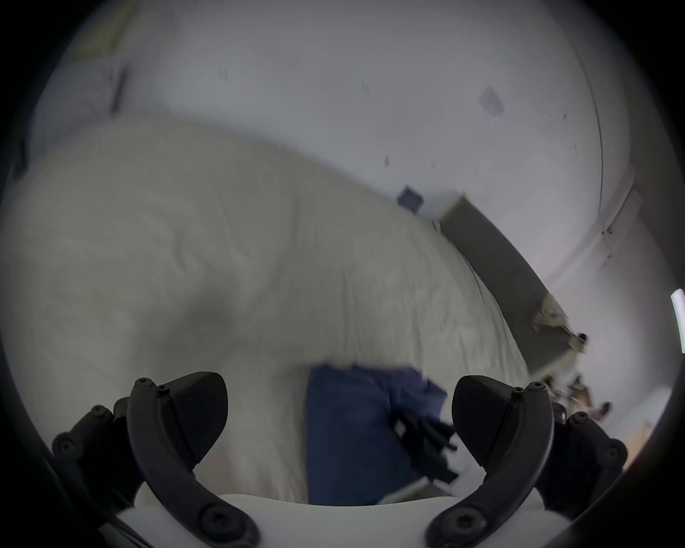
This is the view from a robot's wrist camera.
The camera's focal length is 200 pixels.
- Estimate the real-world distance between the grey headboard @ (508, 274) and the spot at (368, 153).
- 37.9 inches
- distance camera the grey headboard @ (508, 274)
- 31.7 inches
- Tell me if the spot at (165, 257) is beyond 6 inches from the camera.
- Yes
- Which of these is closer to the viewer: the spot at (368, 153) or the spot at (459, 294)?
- The spot at (459, 294)
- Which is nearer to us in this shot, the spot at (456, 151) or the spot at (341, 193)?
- The spot at (341, 193)
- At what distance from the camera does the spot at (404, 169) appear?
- 41.7 inches
